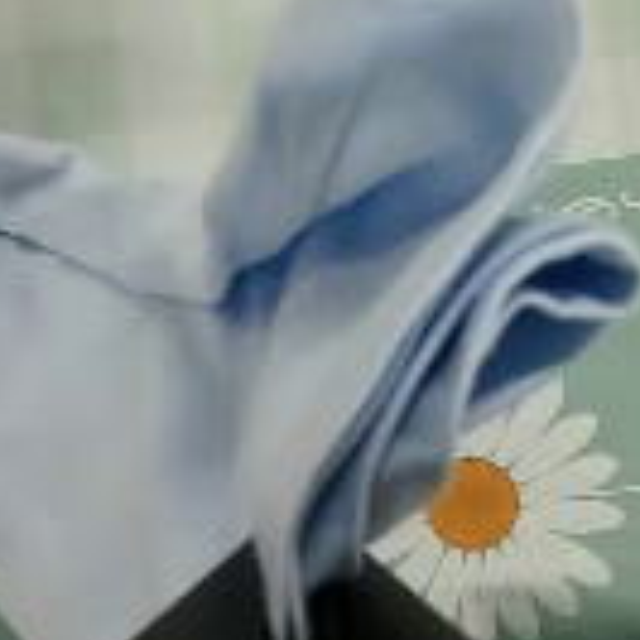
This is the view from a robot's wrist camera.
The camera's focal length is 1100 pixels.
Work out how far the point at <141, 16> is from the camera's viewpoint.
The camera is 47.6cm from the point at <141, 16>.
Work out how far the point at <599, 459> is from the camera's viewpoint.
The camera is 46.3cm from the point at <599, 459>.
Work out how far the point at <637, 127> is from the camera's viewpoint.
The camera is 46.5cm from the point at <637, 127>.
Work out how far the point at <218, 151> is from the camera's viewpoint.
The camera is 47.3cm from the point at <218, 151>.
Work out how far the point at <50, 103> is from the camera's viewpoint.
The camera is 47.8cm from the point at <50, 103>.
